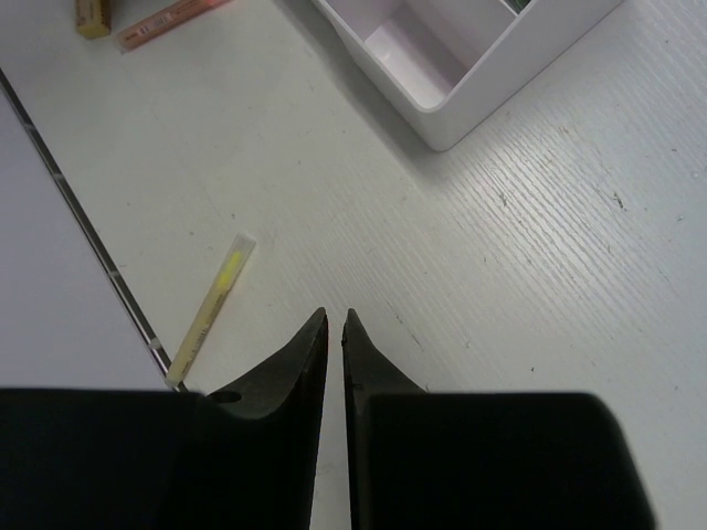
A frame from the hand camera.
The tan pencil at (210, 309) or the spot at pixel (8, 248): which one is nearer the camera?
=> The tan pencil at (210, 309)
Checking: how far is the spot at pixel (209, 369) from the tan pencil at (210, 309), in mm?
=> 43 mm
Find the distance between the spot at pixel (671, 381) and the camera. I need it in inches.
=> 9.0 in
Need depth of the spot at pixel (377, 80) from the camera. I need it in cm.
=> 24.7 cm
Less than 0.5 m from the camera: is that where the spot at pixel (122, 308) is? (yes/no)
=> Yes
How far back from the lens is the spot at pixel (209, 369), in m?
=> 0.302 m
